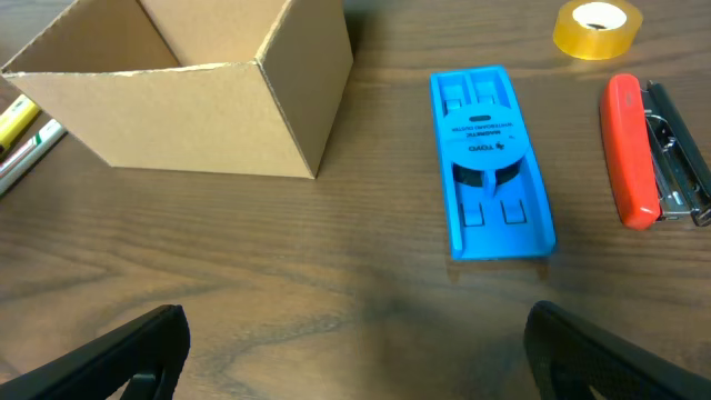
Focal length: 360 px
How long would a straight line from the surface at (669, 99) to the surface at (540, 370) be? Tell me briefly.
The surface at (669, 99) and the surface at (540, 370) are 22.1 cm apart.
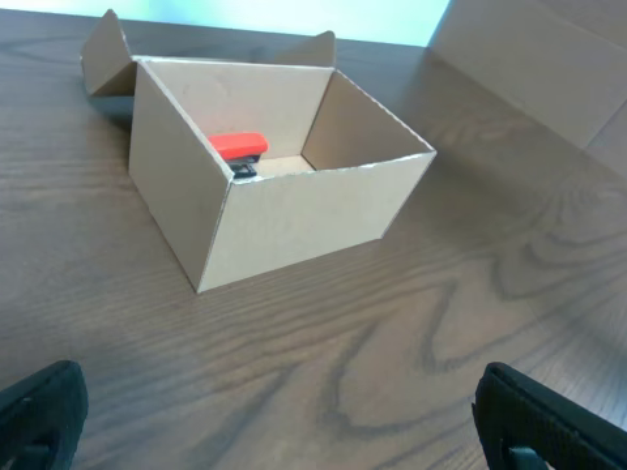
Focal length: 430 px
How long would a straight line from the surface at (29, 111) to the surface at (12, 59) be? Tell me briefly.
The surface at (29, 111) and the surface at (12, 59) are 9.7 cm apart.
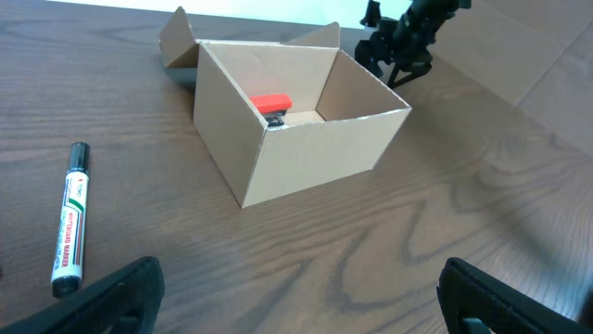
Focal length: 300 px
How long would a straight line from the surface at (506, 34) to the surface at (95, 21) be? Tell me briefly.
The surface at (506, 34) and the surface at (95, 21) are 92.4 cm apart.
